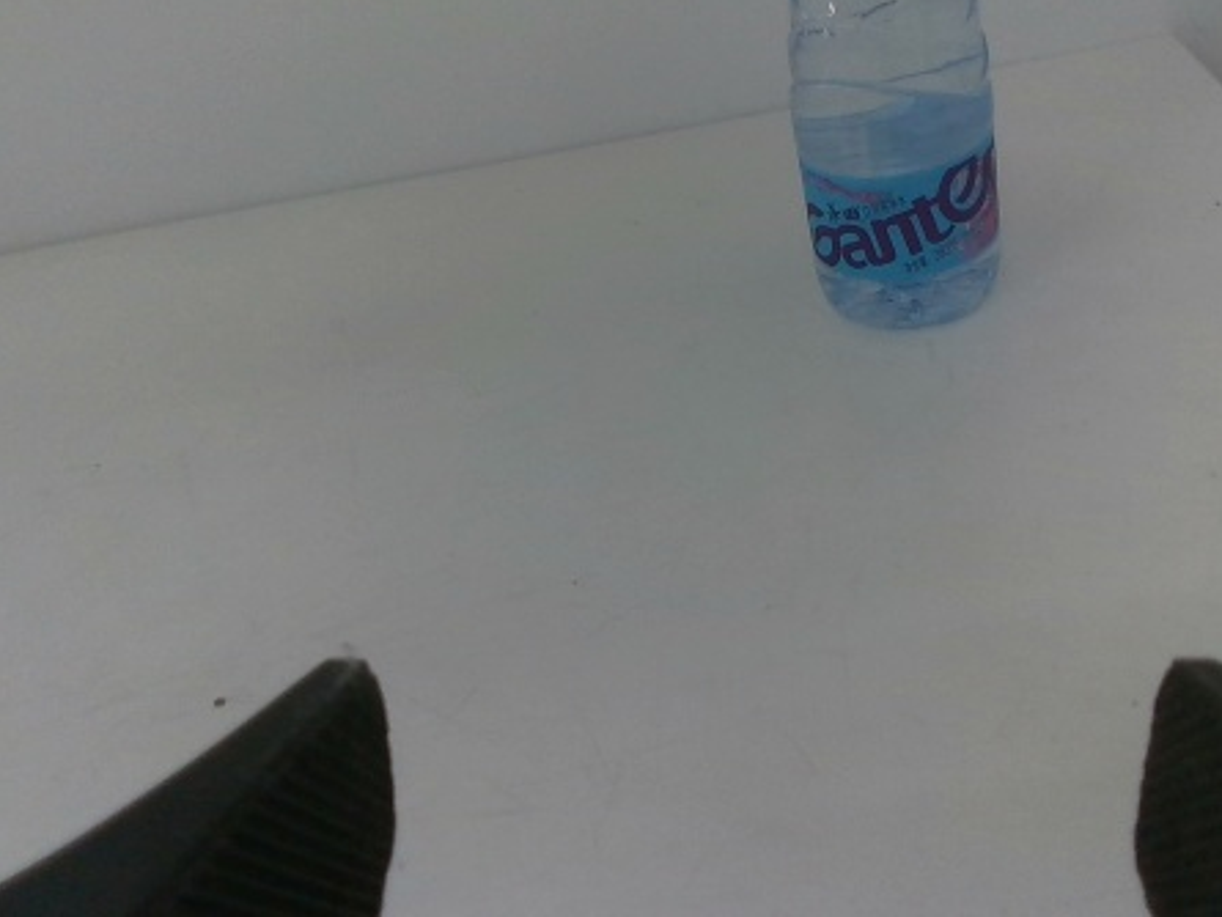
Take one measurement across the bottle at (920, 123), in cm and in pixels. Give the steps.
Physical size ≈ 6.1 cm
Opposite edges: (795, 131), (990, 120)
Size in pixels = √((990 - 795)² + (131 - 120)²) = 195 px
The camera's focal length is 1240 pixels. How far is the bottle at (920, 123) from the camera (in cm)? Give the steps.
Distance from the camera = focal length × physical size / size in pixels = 1240 × 6.1 / 195 = 38.8 cm
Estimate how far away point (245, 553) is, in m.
0.399
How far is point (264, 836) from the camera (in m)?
0.089
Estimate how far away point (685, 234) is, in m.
0.522
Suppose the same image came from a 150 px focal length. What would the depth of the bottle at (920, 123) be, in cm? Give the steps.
Distance from the camera = focal length × physical size / size in pixels = 150 × 6.1 / 195 = 4.7 cm
